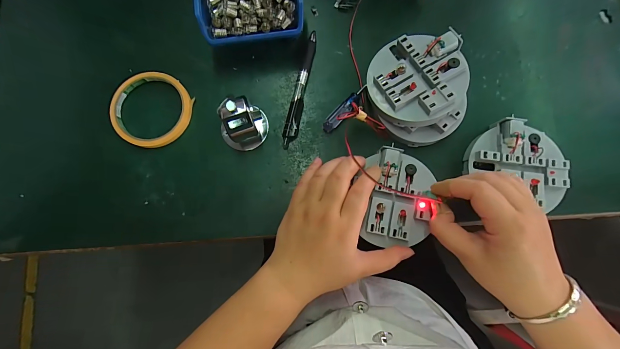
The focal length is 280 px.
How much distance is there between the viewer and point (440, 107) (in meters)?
0.284

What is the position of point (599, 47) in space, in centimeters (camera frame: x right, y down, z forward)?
(34.9, -15.3, 33.6)

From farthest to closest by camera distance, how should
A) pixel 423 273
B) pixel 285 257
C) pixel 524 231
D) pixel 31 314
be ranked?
1. pixel 31 314
2. pixel 423 273
3. pixel 285 257
4. pixel 524 231

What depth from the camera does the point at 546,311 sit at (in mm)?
228

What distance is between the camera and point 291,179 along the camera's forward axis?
324 millimetres

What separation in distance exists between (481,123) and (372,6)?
20.0 centimetres

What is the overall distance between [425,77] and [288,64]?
162 mm

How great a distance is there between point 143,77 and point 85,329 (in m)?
1.082

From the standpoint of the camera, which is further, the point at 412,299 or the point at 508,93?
the point at 412,299

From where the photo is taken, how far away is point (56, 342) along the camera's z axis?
95.5cm

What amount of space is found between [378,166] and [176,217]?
0.231m

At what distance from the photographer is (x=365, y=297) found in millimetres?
368

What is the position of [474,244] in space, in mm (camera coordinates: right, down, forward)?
(144, 62, 245)

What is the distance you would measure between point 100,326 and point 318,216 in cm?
114.9

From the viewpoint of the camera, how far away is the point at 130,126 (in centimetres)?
32.6

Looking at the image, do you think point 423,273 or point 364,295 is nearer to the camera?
point 364,295

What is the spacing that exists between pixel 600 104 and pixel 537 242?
0.787 feet

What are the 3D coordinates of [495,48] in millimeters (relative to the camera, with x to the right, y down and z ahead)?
(229, -156, 345)

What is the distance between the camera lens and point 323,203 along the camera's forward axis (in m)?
0.275

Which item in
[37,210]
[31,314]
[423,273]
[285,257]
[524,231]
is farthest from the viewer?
[31,314]

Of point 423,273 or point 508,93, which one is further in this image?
point 423,273

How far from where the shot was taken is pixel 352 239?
269mm

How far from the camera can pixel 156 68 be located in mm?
338
